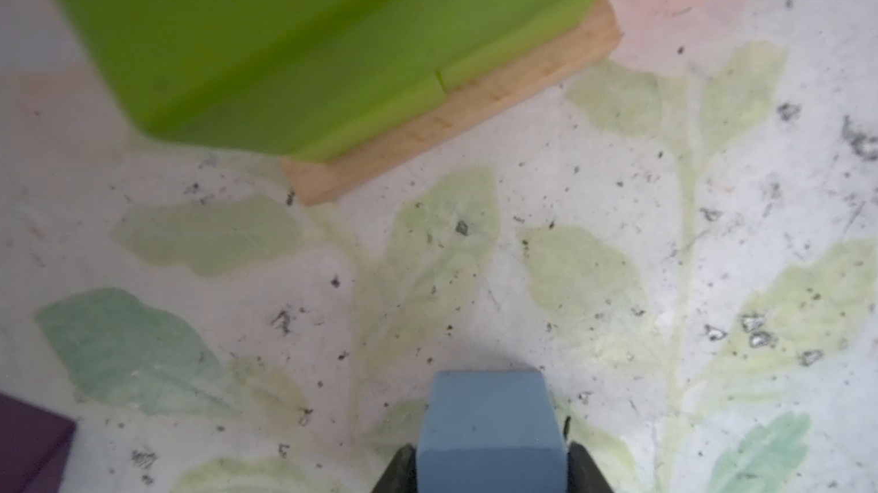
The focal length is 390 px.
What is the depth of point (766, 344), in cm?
10.6
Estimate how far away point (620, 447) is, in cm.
11.0
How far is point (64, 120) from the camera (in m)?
0.09
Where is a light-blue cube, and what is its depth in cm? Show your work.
Location: (493, 456)
Edge pixels: (417, 476), (566, 474)
Size in pixels = sqrt((566 - 417)**2 + (476 - 474)**2) = 149 px
Actual size ~ 3.0 cm
Depth = focal length * actual size / size in pixels = 390 * 3.0 / 149 = 7.9 cm
